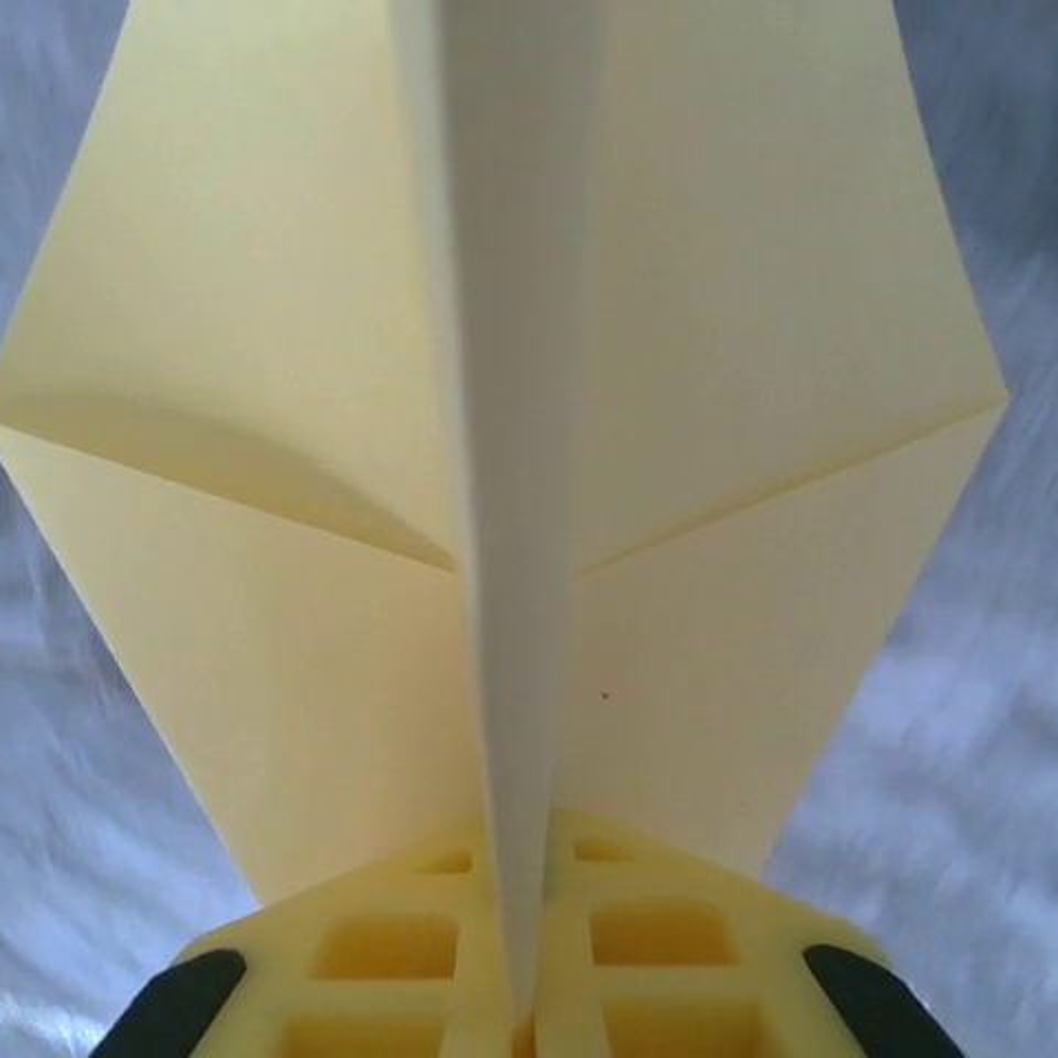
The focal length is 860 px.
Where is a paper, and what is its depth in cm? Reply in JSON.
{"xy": [435, 384], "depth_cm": 7.1}
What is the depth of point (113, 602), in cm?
7.6
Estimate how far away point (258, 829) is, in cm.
8.5
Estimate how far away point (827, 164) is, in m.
0.073
